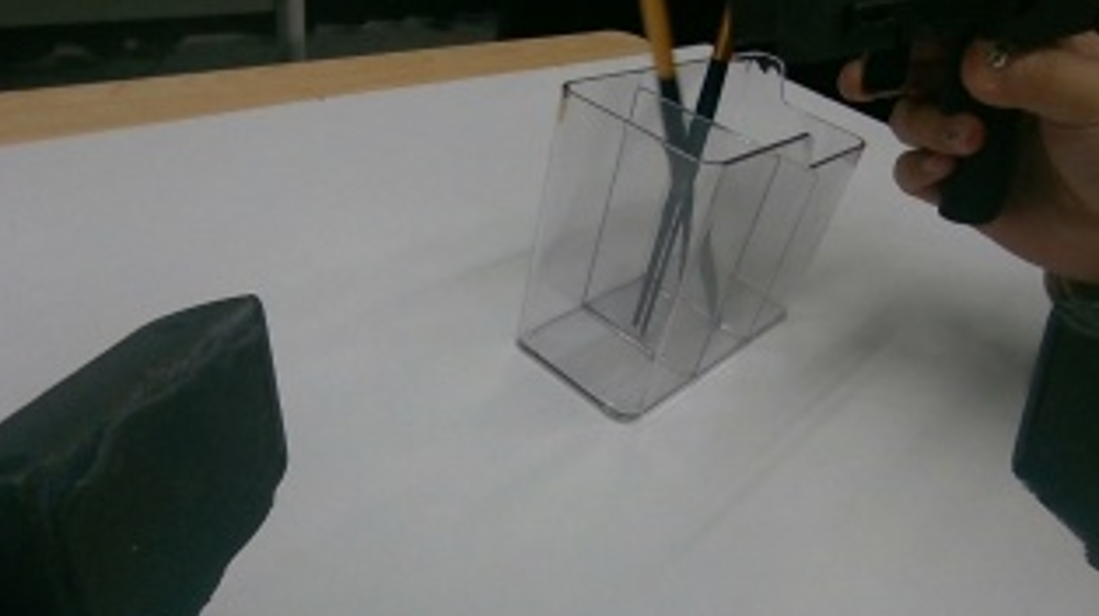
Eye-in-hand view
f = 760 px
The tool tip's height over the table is 4.6 in.
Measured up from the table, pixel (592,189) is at 3.0 in.
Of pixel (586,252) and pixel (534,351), pixel (586,252) is higher.
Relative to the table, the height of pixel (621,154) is 3.7 in.
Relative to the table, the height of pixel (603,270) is 2.1 in.
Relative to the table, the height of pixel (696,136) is 3.6 in.
